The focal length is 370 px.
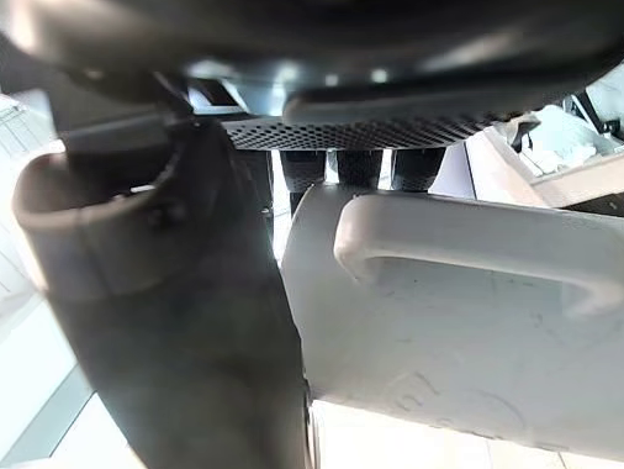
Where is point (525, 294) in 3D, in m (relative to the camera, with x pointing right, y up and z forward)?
(0.049, -0.014, 0.081)

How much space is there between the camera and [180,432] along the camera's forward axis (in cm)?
6.2

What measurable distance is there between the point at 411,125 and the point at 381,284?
1.44 inches

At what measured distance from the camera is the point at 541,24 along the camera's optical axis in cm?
4.3

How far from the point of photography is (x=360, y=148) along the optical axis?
90 millimetres

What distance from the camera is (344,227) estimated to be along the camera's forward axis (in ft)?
0.267

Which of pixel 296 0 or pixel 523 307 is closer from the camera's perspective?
pixel 296 0

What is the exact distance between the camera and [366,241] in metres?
0.079

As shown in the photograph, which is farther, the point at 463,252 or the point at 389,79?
the point at 463,252

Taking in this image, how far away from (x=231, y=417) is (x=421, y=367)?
0.148 feet

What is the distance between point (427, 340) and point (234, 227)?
5.5 cm

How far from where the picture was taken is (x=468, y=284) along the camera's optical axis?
8.3 cm

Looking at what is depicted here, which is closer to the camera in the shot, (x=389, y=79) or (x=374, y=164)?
(x=389, y=79)

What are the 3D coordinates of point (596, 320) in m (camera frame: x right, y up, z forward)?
(0.064, -0.019, 0.078)

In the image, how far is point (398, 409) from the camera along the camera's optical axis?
8.4 cm

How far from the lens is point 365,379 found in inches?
3.35

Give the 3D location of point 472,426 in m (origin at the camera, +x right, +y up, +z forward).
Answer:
(0.039, -0.046, 0.084)

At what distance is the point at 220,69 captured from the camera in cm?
4.8

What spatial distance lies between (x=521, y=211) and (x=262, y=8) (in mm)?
69

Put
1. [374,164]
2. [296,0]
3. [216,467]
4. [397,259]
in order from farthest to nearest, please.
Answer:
[374,164] > [397,259] > [216,467] > [296,0]

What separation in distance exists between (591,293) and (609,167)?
0.703 meters

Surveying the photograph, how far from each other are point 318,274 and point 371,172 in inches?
2.27

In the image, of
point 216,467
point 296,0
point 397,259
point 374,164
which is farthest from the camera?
point 374,164
